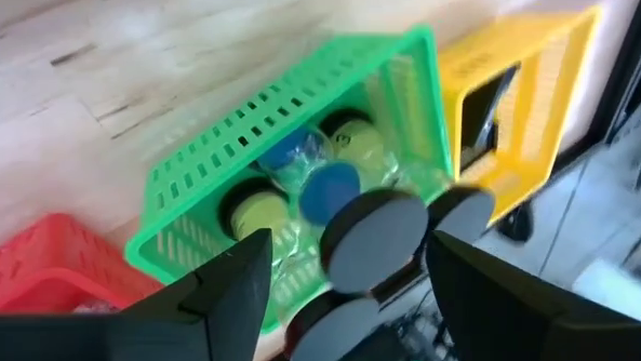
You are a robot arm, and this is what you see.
Pixel 324,302 or pixel 509,308: which one is nearer the camera? Answer in a sentence.
Answer: The closer one is pixel 509,308.
Are the camera and pixel 174,105 more than 36 centimeters apart? (yes/no)
Answer: No.
Could you estimate how far pixel 276,94 is from the camera? Tell me briefly.
Answer: 16.9 centimeters or so.
Check whether pixel 63,238 lies at a greater depth than pixel 631,251. (yes/no)
Answer: No.
does pixel 68,162 exceed 30 centimeters in distance from the camera
(yes/no)
Answer: No.
